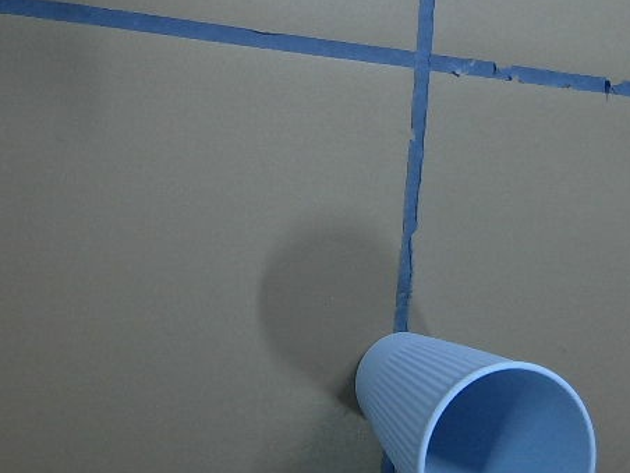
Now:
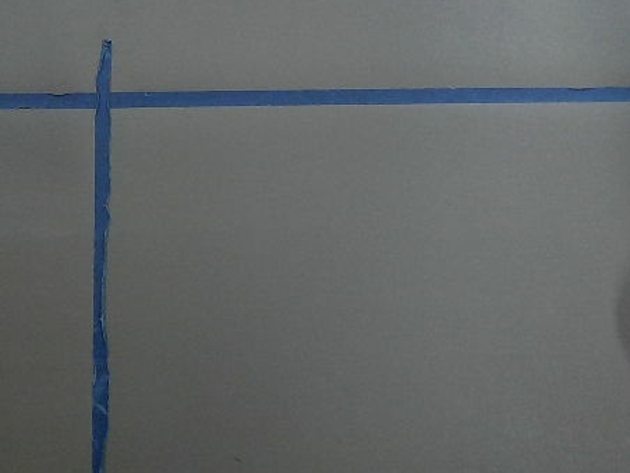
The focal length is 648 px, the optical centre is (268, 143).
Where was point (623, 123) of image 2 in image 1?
[306, 79]
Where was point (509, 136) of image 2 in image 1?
[169, 74]
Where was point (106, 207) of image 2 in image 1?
out of view
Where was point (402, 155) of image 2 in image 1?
[32, 79]
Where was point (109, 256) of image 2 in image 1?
out of view
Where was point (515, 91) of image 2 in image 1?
[186, 23]
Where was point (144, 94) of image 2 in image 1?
out of view
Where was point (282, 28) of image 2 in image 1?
out of view
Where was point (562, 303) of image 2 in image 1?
[198, 272]
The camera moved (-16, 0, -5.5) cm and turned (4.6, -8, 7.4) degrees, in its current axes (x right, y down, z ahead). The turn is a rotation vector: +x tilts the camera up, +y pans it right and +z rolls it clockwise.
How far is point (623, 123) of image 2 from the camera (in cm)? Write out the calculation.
In image 1: (306, 79)
Lens distortion: small
Without the rotation = (306, 79) rotated by (-4.6, 8, -7.4) degrees = (392, 120)
Parallax in x = 392 − 623 = -231 px
Pixels from centre = 392 − 268 = 124 px
Depth = (focal length × move right − pixels from centre × move ahead) ÷ parallax = (648 × (-16) − 124 × (-5.5)) ÷ (-231) = (-10368 − (-682)) ÷ (-231) = -9686 ÷ (-231) = 41.9 cm
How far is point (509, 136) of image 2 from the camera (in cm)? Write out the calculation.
In image 1: (169, 74)
Lens distortion: small
Without the rotation = (169, 74) rotated by (-4.6, 8, -7.4) degrees = (256, 134)
Parallax in x = 256 − 509 = -253 px
Pixels from centre = 256 − 268 = -12 px
Depth = (focal length × move right − pixels from centre × move ahead) ÷ parallax = (648 × (-16) − (-12) × (-5.5)) ÷ (-253) = (-10368 − 66) ÷ (-253) = -10434 ÷ (-253) = 41.2 cm
